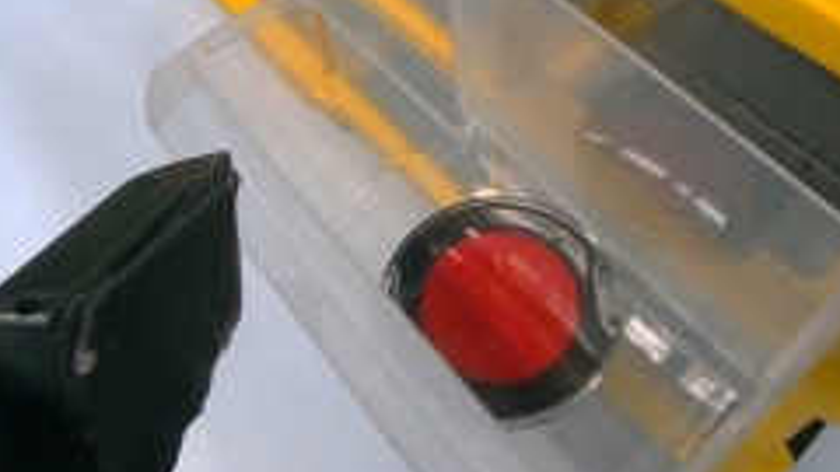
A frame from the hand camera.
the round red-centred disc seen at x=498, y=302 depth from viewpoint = 7 inches.
